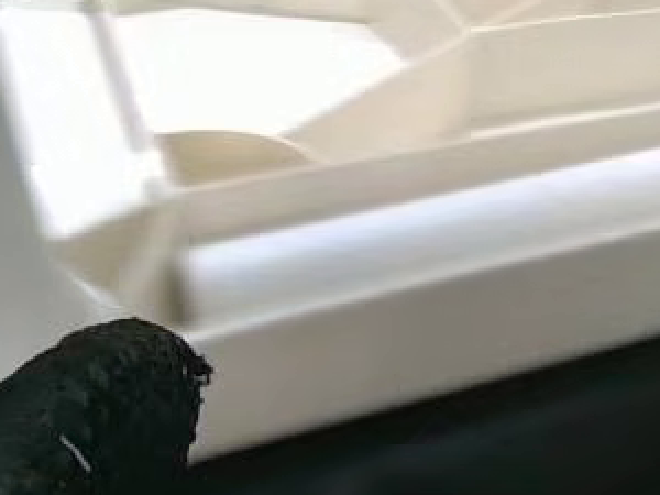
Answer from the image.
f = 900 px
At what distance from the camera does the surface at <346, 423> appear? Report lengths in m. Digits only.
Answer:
0.198
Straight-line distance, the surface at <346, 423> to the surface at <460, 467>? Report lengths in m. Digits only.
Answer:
0.027
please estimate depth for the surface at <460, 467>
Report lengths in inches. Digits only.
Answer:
7.7
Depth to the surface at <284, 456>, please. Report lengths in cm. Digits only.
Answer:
19.2
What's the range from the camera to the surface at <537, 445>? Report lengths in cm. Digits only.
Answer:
20.0
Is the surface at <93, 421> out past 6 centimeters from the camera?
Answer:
yep
